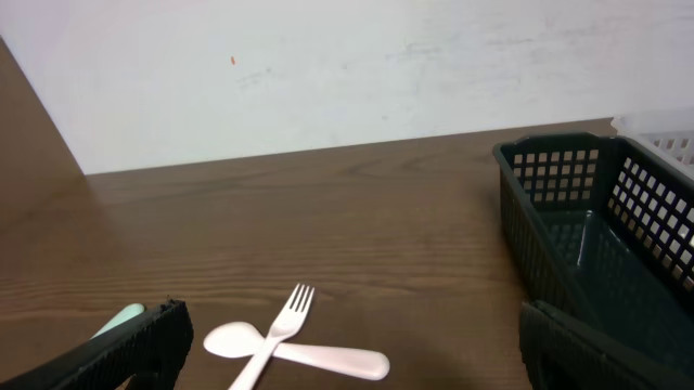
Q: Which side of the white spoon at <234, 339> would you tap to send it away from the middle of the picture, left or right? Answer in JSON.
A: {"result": "right"}
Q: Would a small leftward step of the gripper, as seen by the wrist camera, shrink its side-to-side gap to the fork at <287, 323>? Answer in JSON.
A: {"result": "yes"}
